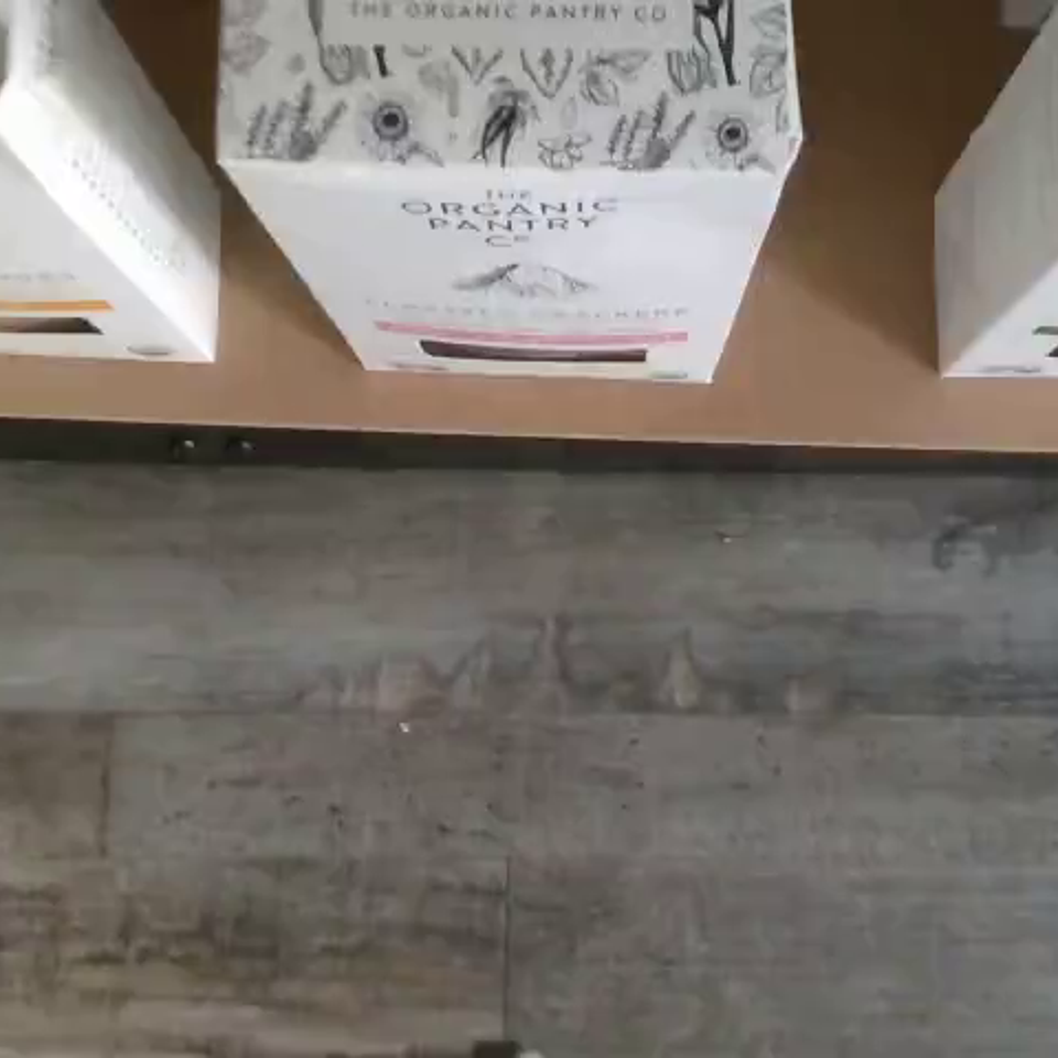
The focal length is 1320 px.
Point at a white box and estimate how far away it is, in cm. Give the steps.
Position in the image: (508, 186)
Endpoints: (241, 190), (779, 190)
Apparent size = 779 - 241 = 538 px
Physical size ≈ 11.7 cm
Distance from the camera = focal length * physical size / apparent size = 1320 * 11.7 / 538 = 28.7 cm
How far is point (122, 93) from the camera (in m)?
0.354
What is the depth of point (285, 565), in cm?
51.6
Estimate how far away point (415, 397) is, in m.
0.456
